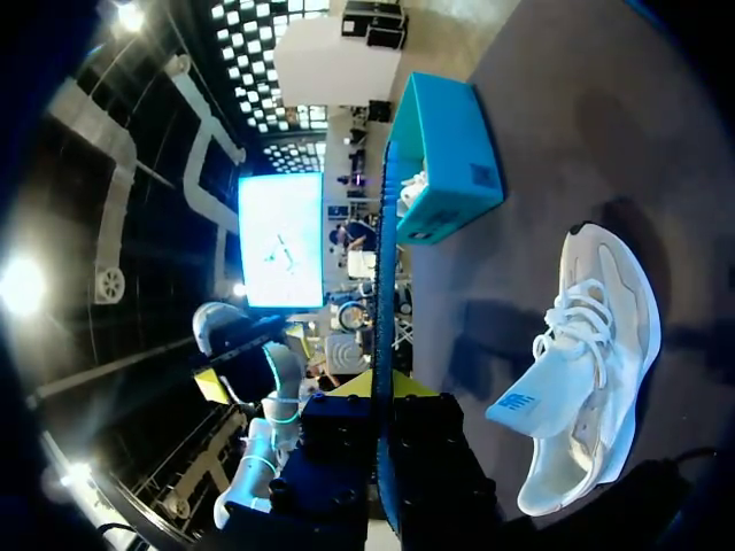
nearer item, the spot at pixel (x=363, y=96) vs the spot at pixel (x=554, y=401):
The spot at pixel (x=554, y=401)
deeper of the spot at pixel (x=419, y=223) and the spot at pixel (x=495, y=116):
The spot at pixel (x=419, y=223)
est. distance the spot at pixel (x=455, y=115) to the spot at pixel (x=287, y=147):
7.273 metres
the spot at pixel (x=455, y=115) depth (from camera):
0.356 metres
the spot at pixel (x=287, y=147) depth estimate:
5.910 metres
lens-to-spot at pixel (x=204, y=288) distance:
4.621 metres
